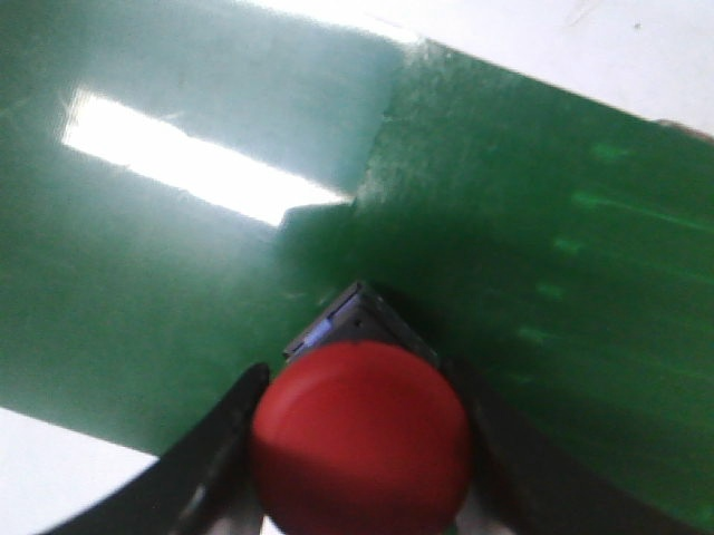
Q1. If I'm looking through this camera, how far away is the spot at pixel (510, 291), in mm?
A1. 172 mm

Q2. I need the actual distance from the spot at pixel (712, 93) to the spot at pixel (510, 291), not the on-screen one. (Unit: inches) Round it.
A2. 6 in

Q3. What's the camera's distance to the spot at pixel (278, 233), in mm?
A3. 169 mm

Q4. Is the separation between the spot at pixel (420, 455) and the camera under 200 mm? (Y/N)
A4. Y

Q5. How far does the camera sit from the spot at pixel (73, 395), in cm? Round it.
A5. 17 cm

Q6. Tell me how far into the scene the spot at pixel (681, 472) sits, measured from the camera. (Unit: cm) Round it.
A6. 18 cm

